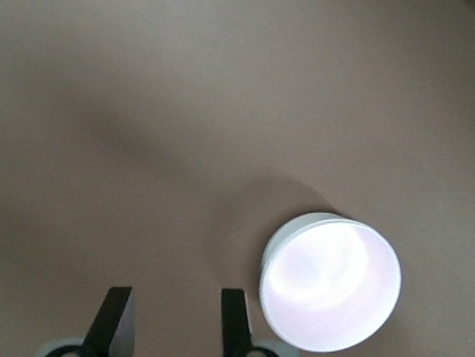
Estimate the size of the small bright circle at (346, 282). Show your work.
Real size ≈ 12.2 cm
Endpoints: (261, 282), (400, 282)
Apparent size = 400 - 261 = 139 px
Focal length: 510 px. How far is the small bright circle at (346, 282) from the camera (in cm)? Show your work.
Distance = focal length · real size / apparent size = 510 · 12.2 / 139 = 44.8 cm
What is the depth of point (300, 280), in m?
0.459
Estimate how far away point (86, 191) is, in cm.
43.1
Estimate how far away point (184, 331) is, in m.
0.470
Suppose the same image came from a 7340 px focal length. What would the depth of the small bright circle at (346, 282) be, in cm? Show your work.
Distance = focal length · real size / apparent size = 7340 · 12.2 / 139 = 644.2 cm
